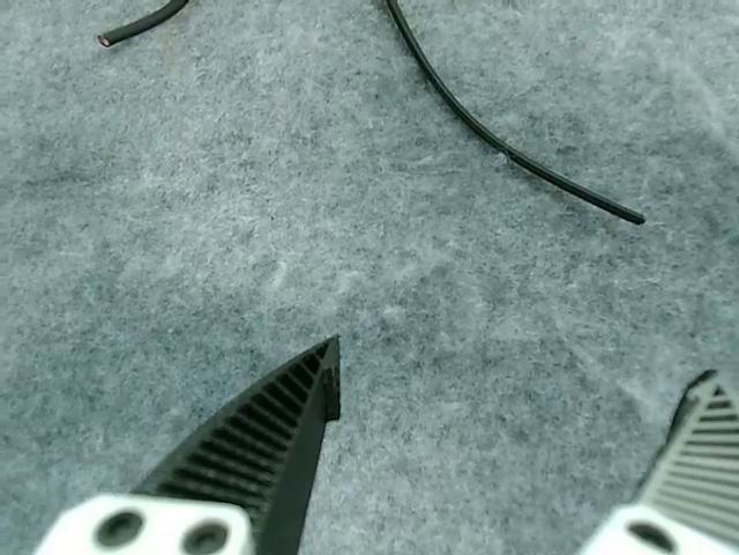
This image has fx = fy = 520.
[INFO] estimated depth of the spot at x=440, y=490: 16.1 cm
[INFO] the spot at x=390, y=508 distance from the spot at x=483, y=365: 5.3 cm
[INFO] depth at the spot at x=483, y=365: 16.8 cm
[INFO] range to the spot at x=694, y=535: 6.9 cm
